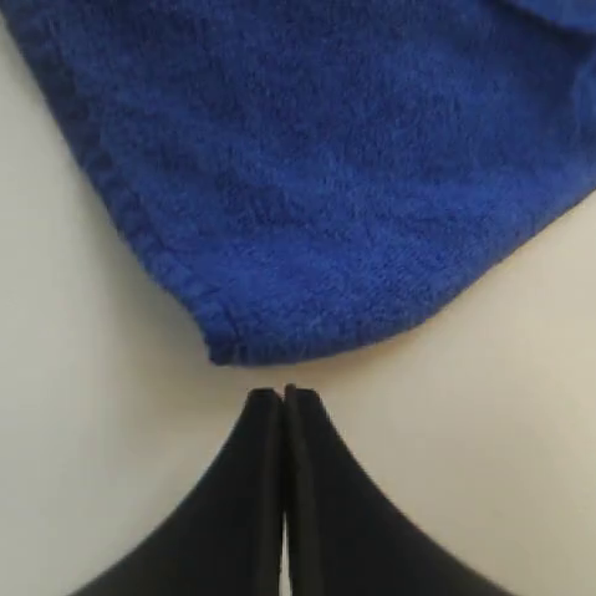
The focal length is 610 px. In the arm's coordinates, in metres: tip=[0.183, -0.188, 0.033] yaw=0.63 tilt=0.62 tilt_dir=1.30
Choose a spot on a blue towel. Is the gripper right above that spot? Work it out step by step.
Blue towel: at (314, 167)
Going straight down, the gripper lands at: (243, 416)
Gap right in the image ≈ 0.017 m
Gap up in the image ≈ 0.057 m
Image right, in the arm's axes = (cos(yaw), sin(yaw)) = (cos(0.63), sin(0.63)) = (0.808, 0.589)
Image up, in the arm's axes = (-sin(yaw), cos(yaw)) = (-0.589, 0.808)
Move = gap right · image right + gap up · image up = 0.017 · (0.808, 0.589) + 0.057 · (-0.589, 0.808) = (-0.020, 0.056) m
New position = tip + move = (0.183, -0.188) + (-0.020, 0.056) = (0.163, -0.132) m
Distance to move = √((-0.020)² + 0.056²) = 0.059 m
Lined up (within 0.02 m)? 0.059 ≥ 0.02, so no
